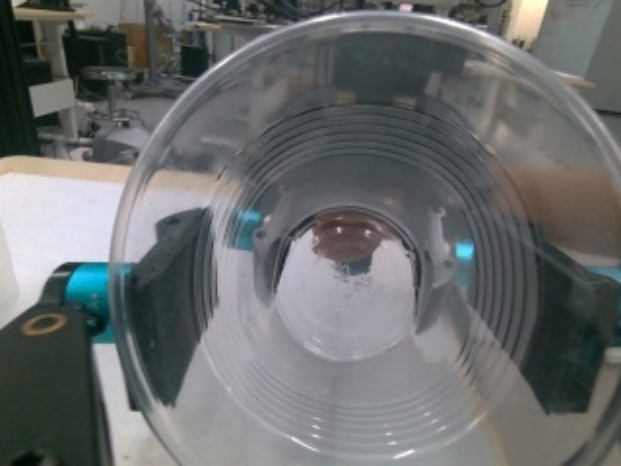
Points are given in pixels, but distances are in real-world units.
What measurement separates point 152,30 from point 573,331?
14.167ft

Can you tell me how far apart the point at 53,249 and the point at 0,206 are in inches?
4.95

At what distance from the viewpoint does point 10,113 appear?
1147 millimetres

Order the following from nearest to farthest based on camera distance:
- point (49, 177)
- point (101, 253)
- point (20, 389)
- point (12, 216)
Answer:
point (20, 389)
point (101, 253)
point (12, 216)
point (49, 177)

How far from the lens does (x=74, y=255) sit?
1.238ft

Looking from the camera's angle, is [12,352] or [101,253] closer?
[12,352]

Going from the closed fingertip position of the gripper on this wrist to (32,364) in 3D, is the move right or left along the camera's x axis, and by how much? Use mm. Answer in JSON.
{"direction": "left", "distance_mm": 49}

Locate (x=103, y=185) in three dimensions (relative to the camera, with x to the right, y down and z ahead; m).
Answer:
(-0.262, -0.060, 0.529)

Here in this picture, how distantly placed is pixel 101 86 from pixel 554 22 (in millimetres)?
3888

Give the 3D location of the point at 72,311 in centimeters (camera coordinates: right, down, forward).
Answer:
(-4.2, 1.4, 7.3)

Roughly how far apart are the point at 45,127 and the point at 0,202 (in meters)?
2.580

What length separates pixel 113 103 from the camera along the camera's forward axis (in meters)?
2.969

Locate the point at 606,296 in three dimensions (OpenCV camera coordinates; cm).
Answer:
(5.1, 1.1, 7.2)

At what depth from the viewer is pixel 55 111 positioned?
8.545 feet

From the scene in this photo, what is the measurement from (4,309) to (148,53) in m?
4.108

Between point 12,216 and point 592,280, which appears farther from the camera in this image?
point 12,216

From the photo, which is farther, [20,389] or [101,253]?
[101,253]

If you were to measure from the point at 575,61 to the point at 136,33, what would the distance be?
12.985 ft

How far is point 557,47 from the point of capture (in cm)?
382.1

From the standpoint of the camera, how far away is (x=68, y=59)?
9.873ft

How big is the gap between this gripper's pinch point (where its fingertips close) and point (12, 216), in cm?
44.9

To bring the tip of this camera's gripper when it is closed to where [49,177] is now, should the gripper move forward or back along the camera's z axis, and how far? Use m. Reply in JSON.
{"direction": "forward", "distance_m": 0.414}

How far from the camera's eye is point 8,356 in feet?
0.203

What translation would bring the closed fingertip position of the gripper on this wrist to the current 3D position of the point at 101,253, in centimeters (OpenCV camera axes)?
(-20.1, 1.1, 27.3)

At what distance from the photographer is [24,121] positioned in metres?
1.179

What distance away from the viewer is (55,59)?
2600mm

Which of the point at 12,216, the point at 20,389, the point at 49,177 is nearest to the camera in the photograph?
the point at 20,389
